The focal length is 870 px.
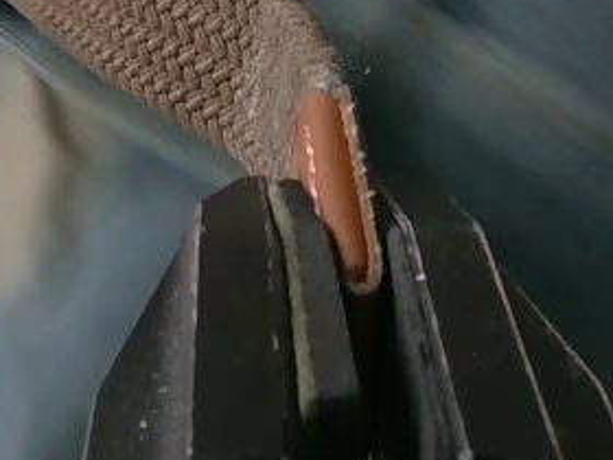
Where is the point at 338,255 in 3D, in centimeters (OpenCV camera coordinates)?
(0.3, 0.2, 7.5)

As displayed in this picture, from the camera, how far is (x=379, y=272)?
0.074 m

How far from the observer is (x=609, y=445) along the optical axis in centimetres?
6.3

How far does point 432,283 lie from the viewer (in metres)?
0.069

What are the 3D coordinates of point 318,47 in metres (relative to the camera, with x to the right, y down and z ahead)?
(0.001, -0.023, 0.106)

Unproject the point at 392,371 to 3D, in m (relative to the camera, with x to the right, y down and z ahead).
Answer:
(0.007, 0.011, 0.072)

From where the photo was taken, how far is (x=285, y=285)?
70 millimetres

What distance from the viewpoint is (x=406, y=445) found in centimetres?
6.8

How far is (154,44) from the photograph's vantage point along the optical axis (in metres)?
0.143

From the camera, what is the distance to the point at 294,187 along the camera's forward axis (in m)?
0.082

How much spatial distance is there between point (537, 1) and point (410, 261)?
80mm

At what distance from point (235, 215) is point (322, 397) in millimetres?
20

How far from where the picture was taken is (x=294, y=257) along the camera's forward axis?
73 millimetres

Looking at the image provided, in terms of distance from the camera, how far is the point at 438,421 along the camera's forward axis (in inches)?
2.47
